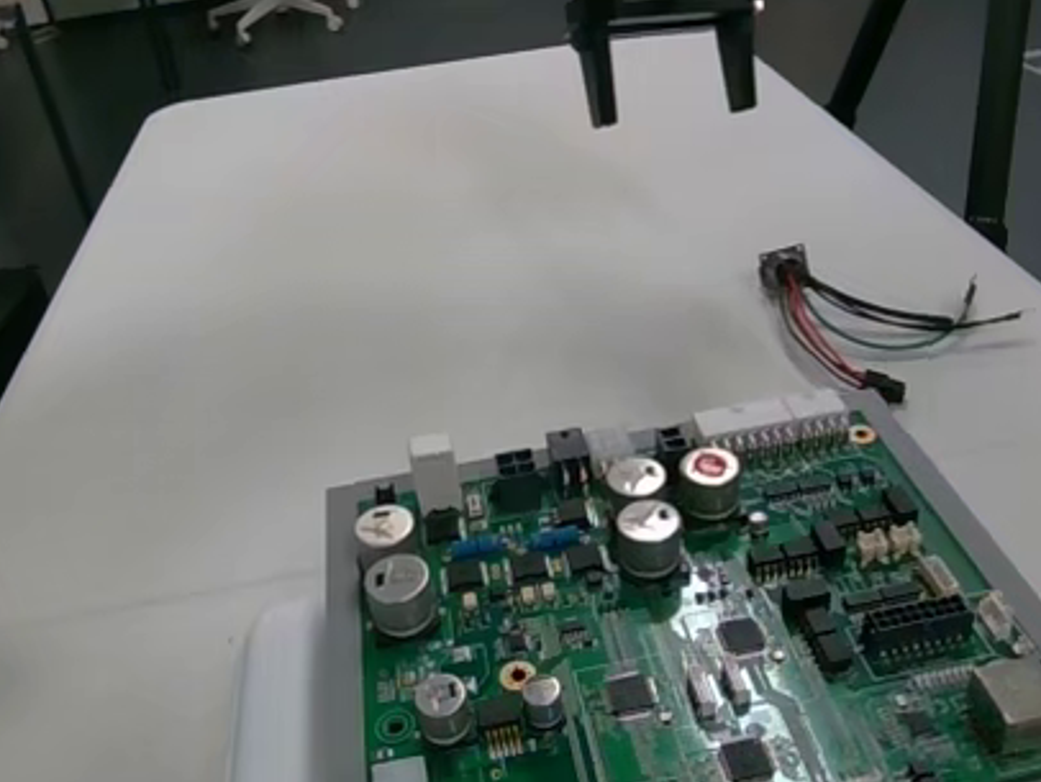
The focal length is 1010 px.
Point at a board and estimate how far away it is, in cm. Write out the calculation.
Pixel: (826, 634)
Edge pixels: (366, 705), (985, 572)
Size in pixels = √((985 − 366)² + (705 − 572)²) = 633 px
Real size ≈ 17.1 cm
Depth = focal length × real size ÷ size in pixels = 1010 × 17.1 ÷ 633 = 27.3 cm
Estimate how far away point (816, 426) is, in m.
0.326
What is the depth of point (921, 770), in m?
0.227
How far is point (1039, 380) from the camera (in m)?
0.597
